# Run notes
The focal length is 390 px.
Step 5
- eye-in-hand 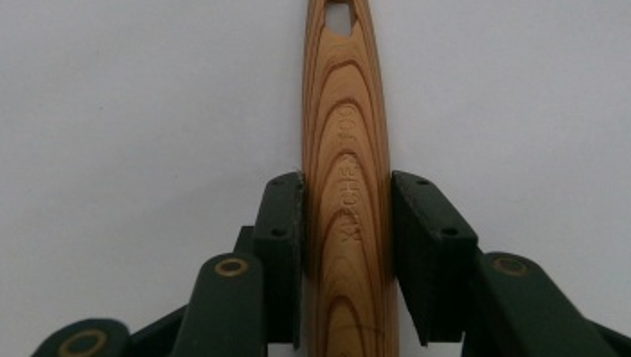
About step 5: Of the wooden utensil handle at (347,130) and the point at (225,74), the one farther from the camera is the point at (225,74).
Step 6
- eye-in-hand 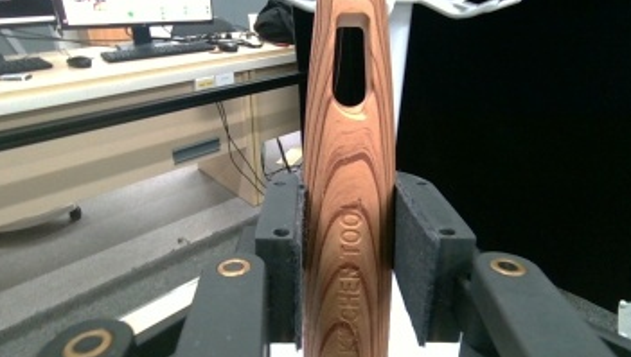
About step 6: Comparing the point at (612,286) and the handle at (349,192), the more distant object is the point at (612,286).
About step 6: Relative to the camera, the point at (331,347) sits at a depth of 0.102 metres.
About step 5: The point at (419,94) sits 0.123 metres from the camera.
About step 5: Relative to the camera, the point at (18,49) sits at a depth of 0.123 metres.
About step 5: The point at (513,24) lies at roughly 0.129 metres from the camera.
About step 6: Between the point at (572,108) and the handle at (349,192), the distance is 1.030 metres.
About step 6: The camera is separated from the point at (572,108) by 0.922 metres.
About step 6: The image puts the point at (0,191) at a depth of 1.199 metres.
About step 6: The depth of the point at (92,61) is 1.446 metres.
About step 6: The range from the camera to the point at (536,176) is 1.031 metres.
